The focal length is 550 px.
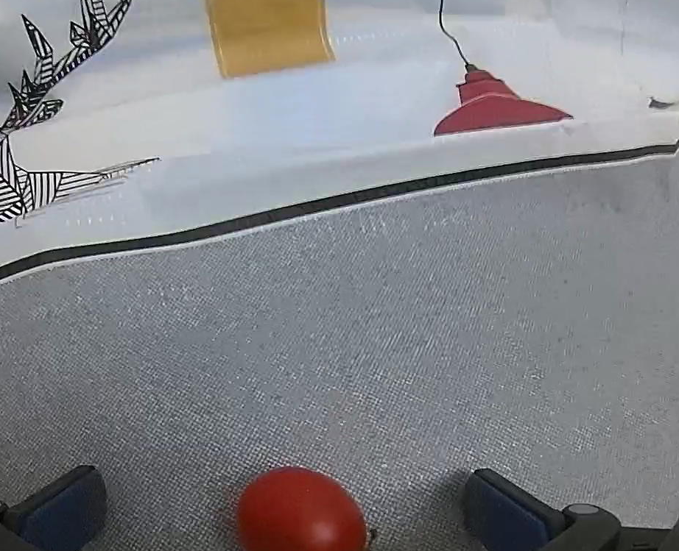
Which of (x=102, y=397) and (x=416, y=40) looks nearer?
(x=102, y=397)

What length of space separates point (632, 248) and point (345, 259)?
12.0cm

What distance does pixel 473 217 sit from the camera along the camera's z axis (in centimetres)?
20.4

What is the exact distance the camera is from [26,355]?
15.6 centimetres

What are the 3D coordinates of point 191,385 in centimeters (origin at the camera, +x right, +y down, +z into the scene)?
(-4.4, 3.2, 15.5)

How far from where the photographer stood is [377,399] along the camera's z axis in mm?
158

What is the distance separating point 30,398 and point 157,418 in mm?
43

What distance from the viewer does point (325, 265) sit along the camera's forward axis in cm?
18.6

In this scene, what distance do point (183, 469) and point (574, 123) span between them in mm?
204

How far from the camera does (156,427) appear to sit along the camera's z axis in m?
0.146

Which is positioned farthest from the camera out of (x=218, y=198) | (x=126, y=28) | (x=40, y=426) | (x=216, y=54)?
(x=216, y=54)

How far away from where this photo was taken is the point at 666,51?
30.7 centimetres

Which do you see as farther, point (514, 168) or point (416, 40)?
point (416, 40)

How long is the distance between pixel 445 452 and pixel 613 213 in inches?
5.23

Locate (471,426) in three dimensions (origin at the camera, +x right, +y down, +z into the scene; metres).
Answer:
(0.040, 0.044, 0.154)

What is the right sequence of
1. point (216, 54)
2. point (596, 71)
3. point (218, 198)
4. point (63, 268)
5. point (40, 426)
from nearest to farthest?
point (40, 426) < point (63, 268) < point (218, 198) < point (216, 54) < point (596, 71)

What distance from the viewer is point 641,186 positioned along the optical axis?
0.222 m

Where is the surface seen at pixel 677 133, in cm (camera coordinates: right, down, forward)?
(17.1, -7.6, 23.2)

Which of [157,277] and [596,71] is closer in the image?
[157,277]

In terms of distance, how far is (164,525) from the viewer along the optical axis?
0.129 metres

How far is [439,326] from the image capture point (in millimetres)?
175

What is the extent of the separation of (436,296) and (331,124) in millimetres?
97

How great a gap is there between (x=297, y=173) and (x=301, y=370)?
86 mm
